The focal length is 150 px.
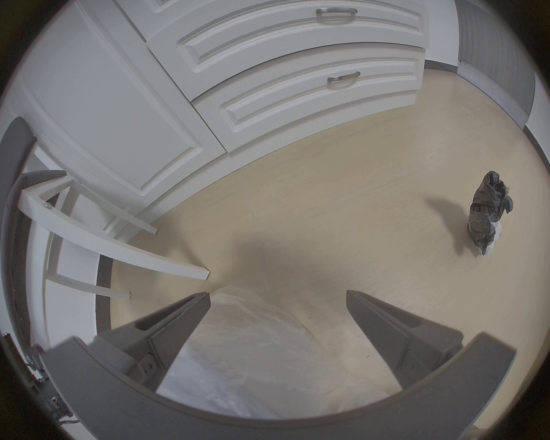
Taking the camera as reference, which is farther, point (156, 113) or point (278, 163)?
point (278, 163)

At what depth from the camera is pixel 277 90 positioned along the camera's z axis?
30.1cm

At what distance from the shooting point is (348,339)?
0.698ft

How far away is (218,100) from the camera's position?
28.5 centimetres

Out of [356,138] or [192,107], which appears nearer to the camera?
[192,107]

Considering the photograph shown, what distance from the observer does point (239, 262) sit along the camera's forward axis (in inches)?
13.77

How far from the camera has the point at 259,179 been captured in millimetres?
443

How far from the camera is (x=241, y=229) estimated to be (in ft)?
1.276

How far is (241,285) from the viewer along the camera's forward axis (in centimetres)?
32.4

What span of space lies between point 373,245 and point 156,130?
583 mm

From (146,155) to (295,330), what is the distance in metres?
0.582

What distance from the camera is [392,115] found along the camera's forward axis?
38.8 centimetres

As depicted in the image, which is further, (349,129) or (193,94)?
(349,129)

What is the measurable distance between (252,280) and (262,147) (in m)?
0.395

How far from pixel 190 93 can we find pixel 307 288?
49.7 cm

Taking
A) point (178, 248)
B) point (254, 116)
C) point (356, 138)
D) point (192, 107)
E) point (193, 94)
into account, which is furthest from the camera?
point (178, 248)

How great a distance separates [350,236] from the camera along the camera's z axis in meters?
0.293

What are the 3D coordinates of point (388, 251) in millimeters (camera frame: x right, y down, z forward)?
(231, 62, 252)

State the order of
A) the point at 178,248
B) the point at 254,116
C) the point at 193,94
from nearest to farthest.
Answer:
the point at 193,94 → the point at 254,116 → the point at 178,248

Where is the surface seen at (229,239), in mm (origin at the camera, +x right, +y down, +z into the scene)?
(-120, 52, 387)

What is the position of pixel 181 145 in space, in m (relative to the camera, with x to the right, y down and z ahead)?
(-0.263, -0.211, 0.348)

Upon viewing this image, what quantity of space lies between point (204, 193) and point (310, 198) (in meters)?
0.378

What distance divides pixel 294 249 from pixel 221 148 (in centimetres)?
35.3
